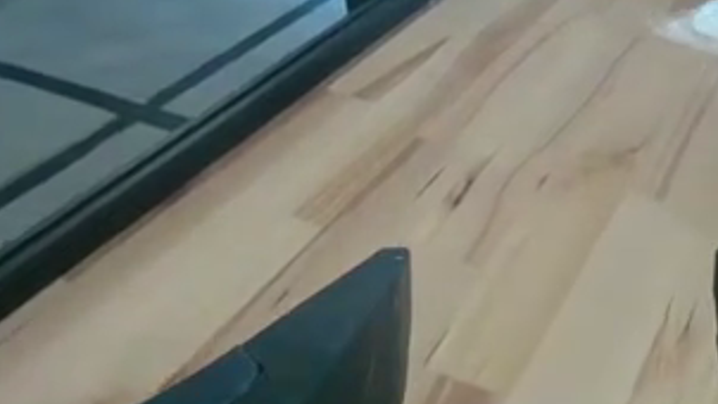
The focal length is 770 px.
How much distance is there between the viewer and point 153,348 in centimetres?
36.2

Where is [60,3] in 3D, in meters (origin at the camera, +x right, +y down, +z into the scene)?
(-1.091, -0.748, 3.064)

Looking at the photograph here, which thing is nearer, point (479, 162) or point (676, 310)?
point (676, 310)

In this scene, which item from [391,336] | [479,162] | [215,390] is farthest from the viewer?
[479,162]

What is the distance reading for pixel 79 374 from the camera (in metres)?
0.356

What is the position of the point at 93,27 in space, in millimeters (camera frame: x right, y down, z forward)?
(-909, -619, 2866)

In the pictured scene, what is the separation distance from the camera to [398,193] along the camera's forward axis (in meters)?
0.426

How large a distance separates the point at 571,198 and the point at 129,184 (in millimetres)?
236

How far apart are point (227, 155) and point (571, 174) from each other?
0.204 meters

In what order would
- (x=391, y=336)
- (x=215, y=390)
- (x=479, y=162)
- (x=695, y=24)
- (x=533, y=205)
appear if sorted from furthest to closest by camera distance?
1. (x=695, y=24)
2. (x=479, y=162)
3. (x=533, y=205)
4. (x=391, y=336)
5. (x=215, y=390)

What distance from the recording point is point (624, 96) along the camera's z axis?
0.473 metres

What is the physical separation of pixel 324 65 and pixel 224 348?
249 millimetres

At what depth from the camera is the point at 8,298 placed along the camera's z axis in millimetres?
393

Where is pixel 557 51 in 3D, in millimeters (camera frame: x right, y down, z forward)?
(143, -108, 534)

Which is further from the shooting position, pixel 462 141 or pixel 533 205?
pixel 462 141

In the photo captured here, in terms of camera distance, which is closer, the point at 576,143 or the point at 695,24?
the point at 576,143

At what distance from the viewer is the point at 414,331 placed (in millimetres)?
345

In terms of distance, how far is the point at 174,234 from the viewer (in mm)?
424

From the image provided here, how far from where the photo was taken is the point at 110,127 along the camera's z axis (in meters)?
2.272

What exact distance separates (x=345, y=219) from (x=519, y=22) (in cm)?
25.4

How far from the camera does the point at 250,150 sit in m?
0.480

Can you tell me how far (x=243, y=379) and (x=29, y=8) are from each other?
10.873 ft

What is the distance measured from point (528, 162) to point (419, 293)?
4.55 inches
